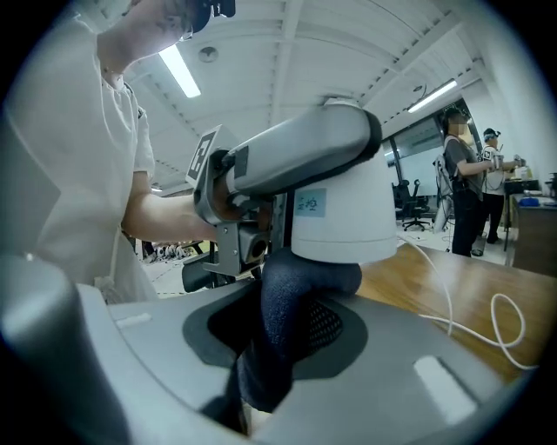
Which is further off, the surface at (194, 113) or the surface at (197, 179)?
the surface at (194, 113)
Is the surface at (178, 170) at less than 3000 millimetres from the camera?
no
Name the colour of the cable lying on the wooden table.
White
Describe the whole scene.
A grey and white mechanical device fills the foreground, with a dark blue fabric item in its middle and a wooden table with a white cable to the right. A person in a white top stands close by on the left, and two more people stand in the background on the right. The room is large and bright, with a white ceiling and long strip lights.
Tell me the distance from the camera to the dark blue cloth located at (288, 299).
approx. 76 millimetres
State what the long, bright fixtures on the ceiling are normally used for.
They are used to light the room.
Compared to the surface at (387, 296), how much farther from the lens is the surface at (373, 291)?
approx. 33 millimetres
